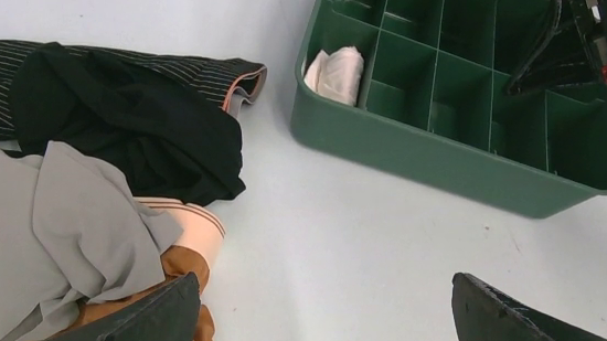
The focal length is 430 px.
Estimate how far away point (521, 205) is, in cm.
42.5
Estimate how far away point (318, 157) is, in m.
0.415
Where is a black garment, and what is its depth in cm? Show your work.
Position in the image: (125, 115)
Edges: (11, 84), (239, 167)
Size in the image = √((239 − 11)² + (167 − 84)²) = 243 px
True size ≈ 17.7 cm
Depth = focal length × true size ÷ size in the image = 430 × 17.7 ÷ 243 = 31.3 cm
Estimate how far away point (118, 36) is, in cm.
41.2
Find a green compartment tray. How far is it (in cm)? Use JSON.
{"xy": [429, 78], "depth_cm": 41.4}
